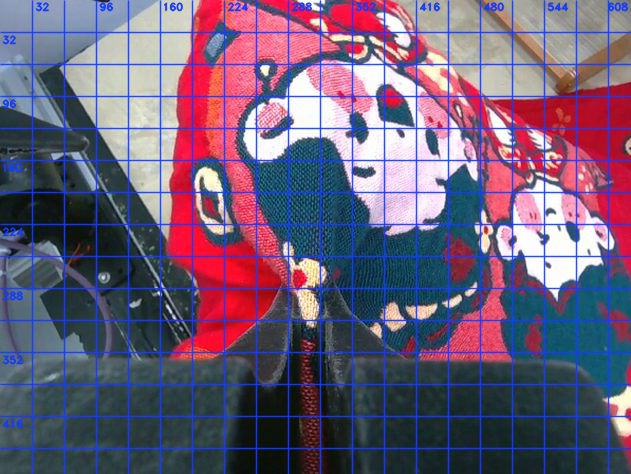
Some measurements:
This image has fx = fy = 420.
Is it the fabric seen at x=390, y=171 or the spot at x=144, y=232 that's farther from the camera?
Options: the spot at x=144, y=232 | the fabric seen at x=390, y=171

the spot at x=144, y=232

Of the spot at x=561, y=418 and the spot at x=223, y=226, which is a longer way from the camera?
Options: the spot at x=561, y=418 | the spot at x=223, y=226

the spot at x=223, y=226

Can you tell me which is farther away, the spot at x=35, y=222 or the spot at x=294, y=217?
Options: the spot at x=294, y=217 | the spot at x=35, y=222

the spot at x=35, y=222

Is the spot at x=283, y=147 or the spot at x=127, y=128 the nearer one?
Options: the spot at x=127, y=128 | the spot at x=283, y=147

the spot at x=283, y=147

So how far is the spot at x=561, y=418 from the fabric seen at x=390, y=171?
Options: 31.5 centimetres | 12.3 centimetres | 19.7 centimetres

12.3 centimetres

